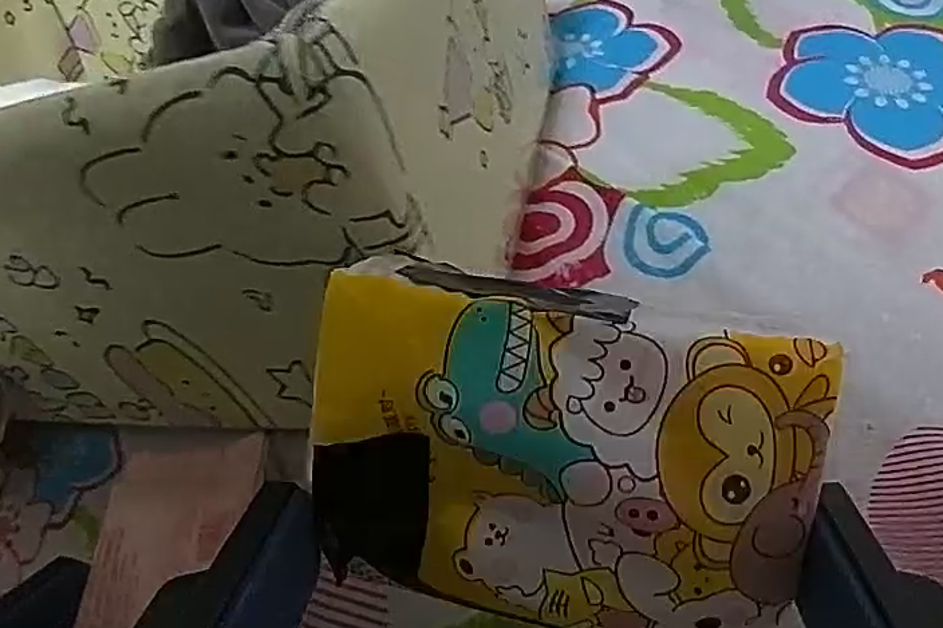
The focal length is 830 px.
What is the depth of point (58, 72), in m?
0.270
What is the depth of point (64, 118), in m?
0.119
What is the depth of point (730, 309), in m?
0.193
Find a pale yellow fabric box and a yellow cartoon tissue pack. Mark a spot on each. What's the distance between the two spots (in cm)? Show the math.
Pale yellow fabric box: at (130, 240), depth: about 14.0 cm
Yellow cartoon tissue pack: at (592, 463), depth: about 10.6 cm
Gap in the image plane: about 9.0 cm
Depth gap = 14.0 - 10.6 = 3.4 cm
Total distance = sqrt(gap in the image plane^2 + depth gap^2) = sqrt(9.0^2 + 3.4^2) = 9.6 cm
